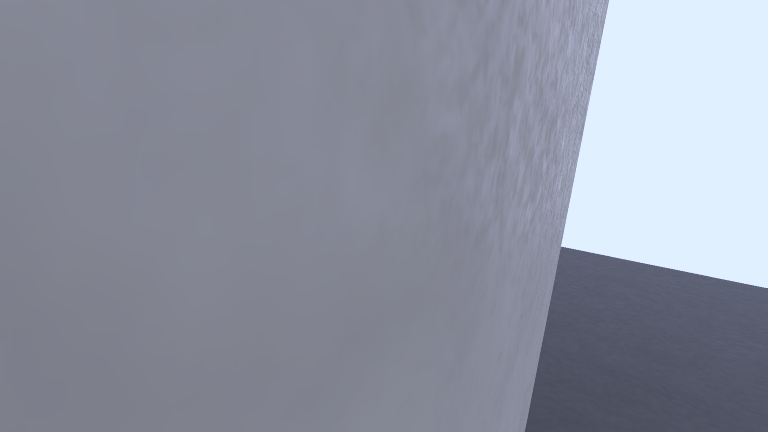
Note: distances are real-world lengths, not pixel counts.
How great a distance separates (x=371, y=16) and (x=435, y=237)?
199 mm

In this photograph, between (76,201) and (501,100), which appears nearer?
(76,201)

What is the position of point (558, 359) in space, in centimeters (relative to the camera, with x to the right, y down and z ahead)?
(118.7, 97.6, 306.9)

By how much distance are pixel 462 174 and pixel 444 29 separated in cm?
13.9

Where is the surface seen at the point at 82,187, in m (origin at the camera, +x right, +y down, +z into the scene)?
(-0.080, -0.008, 0.120)

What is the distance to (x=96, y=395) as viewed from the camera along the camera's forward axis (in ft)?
0.440

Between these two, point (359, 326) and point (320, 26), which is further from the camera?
point (359, 326)

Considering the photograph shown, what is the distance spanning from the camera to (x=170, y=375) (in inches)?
6.20

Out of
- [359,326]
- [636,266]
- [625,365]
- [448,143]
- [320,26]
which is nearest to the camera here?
[320,26]

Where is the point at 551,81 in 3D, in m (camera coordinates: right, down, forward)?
(0.283, -0.227, 0.761)

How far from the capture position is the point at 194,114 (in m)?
0.146

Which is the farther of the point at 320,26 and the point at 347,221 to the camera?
the point at 347,221

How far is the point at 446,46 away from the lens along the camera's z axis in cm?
32.5

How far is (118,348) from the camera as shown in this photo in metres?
0.138

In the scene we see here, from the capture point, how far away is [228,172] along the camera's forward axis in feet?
0.538

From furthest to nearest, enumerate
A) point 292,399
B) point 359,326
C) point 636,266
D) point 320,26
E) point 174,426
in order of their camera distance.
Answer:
1. point 636,266
2. point 359,326
3. point 292,399
4. point 320,26
5. point 174,426

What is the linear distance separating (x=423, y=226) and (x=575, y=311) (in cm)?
437.5

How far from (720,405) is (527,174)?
2946 mm

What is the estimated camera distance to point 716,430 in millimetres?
2417

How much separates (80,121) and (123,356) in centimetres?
7.2

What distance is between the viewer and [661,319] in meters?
4.384

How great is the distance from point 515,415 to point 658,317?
395.8cm

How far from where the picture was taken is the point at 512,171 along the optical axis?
612 millimetres
